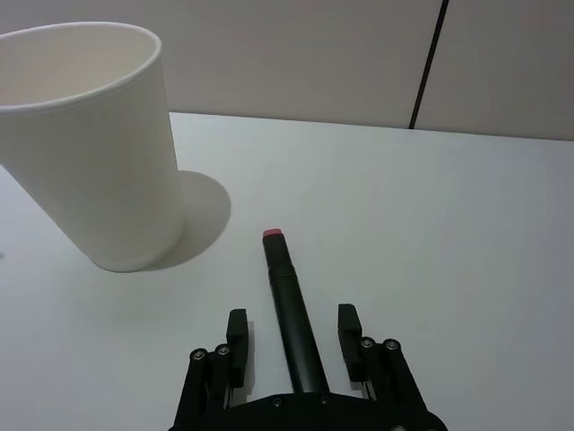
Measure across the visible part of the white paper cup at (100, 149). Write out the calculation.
Actual span ≈ 14.1 cm
Edge pixels: (46, 26), (153, 269)
Span in pixels = √((153 − 46)² + (269 − 26)²) = 266 px
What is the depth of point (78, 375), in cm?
18.2
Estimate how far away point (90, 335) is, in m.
0.20
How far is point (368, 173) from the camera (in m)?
0.27
